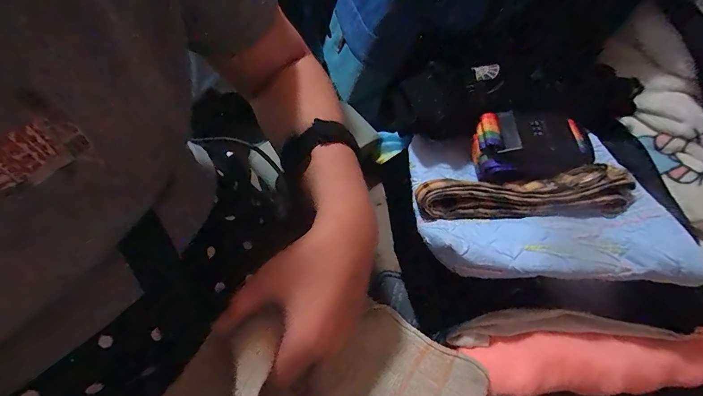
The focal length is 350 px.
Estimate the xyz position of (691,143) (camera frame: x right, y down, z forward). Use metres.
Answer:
(0.357, -0.058, 0.371)

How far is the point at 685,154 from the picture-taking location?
374mm

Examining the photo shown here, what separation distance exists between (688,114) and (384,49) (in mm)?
340

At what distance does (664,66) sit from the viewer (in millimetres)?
386

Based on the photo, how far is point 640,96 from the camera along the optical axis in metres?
0.408

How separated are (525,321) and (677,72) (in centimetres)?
32.9

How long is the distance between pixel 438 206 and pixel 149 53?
275 mm

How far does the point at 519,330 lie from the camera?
28.9 cm

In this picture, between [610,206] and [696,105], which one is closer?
[610,206]

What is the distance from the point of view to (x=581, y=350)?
27.4cm

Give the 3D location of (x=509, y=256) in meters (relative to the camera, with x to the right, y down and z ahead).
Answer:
(0.120, 0.044, 0.268)

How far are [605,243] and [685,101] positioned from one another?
24.0 centimetres

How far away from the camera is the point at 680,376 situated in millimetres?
281

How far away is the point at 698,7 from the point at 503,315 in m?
0.369

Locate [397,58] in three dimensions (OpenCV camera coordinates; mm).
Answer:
(59, -177, 448)

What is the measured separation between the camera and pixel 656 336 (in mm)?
288

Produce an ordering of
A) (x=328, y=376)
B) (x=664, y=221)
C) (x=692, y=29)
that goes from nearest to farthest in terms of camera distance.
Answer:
(x=328, y=376)
(x=664, y=221)
(x=692, y=29)

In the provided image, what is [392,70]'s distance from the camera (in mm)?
458

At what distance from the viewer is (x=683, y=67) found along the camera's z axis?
0.377 meters

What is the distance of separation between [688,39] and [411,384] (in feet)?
1.470

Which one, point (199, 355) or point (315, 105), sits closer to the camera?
point (199, 355)

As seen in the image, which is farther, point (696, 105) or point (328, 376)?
point (696, 105)

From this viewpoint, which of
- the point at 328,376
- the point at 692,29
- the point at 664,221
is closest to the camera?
the point at 328,376
